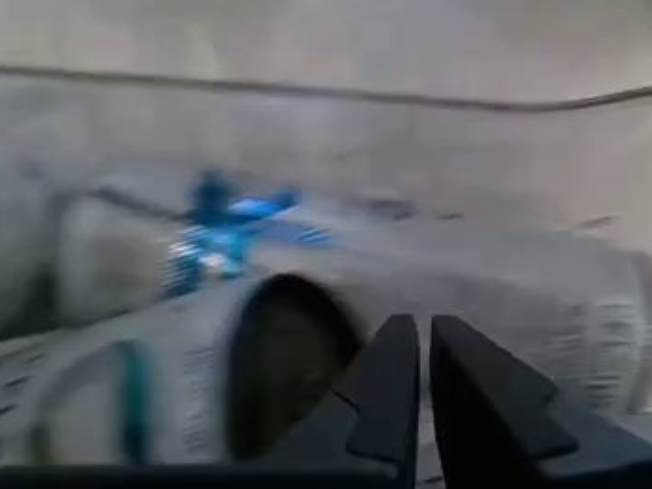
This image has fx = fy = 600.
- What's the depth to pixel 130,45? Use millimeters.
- 221mm.
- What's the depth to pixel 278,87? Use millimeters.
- 217mm.
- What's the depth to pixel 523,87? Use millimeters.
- 212mm.
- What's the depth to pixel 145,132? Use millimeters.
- 220mm.
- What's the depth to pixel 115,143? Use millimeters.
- 220mm.
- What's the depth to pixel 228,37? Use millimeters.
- 219mm.
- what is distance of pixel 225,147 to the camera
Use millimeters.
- 218mm.
